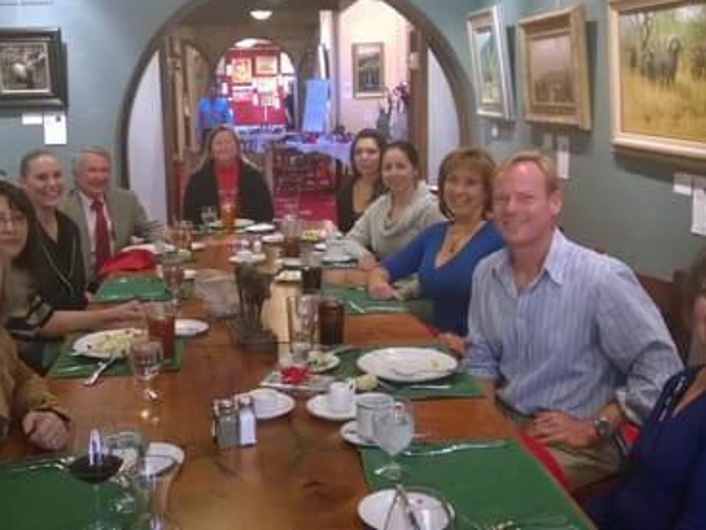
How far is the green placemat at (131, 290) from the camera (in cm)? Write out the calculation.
Edge pixels: (93, 293), (166, 290)
True size ≈ 29.5 cm
Apparent size = √((166 − 93)² + (293 − 290)²) = 73 px
Focal length ≈ 850 px
Distance = focal length × true size ÷ apparent size = 850 × 29.5 ÷ 73 = 343.5 cm
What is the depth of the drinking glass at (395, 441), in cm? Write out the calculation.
Edge pixels: (394, 400), (394, 481)
True size ≈ 15.2 cm
Apparent size = 481 − 400 = 81 px
Distance = focal length × true size ÷ apparent size = 850 × 15.2 ÷ 81 = 159.5 cm
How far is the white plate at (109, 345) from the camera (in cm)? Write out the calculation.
Edge pixels: (75, 340), (146, 336)
True size ≈ 20.9 cm
Apparent size = √((146 − 75)² + (340 − 336)²) = 71 px
Distance = focal length × true size ÷ apparent size = 850 × 20.9 ÷ 71 = 250.2 cm
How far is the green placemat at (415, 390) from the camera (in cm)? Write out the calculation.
Edge pixels: (339, 360), (478, 391)
True size ≈ 35.1 cm
Apparent size = √((478 − 339)² + (391 − 360)²) = 142 px
Distance = focal length × true size ÷ apparent size = 850 × 35.1 ÷ 142 = 210.1 cm
